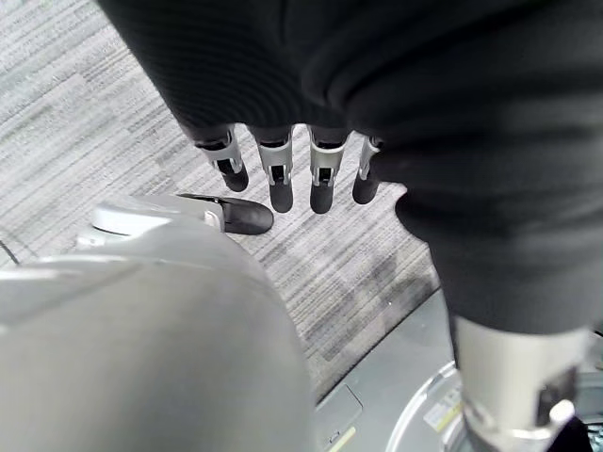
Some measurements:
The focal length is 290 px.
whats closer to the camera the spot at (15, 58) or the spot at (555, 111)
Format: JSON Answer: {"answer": "spot at (555, 111)"}
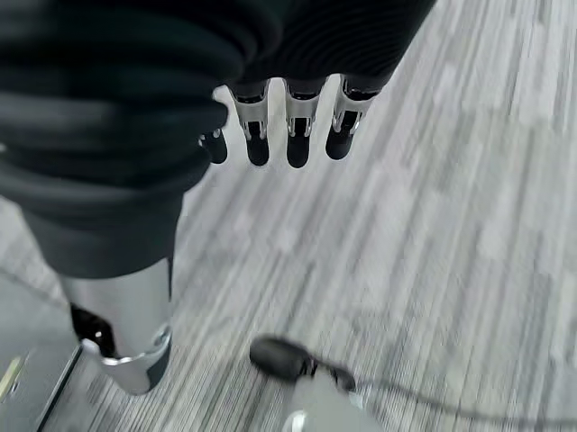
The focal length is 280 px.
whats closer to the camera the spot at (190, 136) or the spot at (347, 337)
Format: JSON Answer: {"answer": "spot at (190, 136)"}
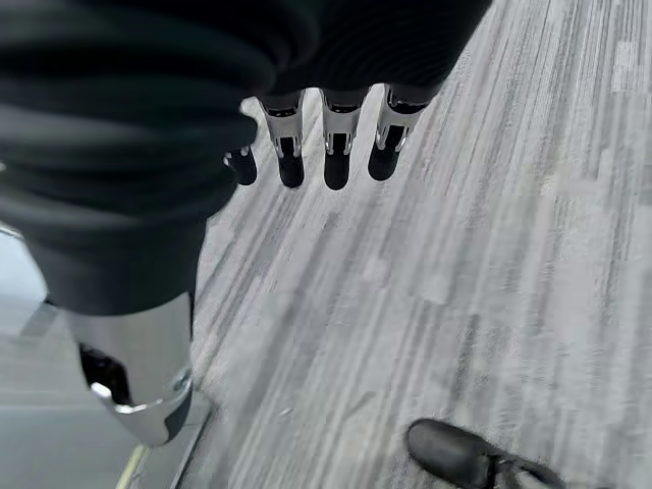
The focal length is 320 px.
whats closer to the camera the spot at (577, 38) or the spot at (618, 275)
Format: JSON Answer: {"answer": "spot at (618, 275)"}
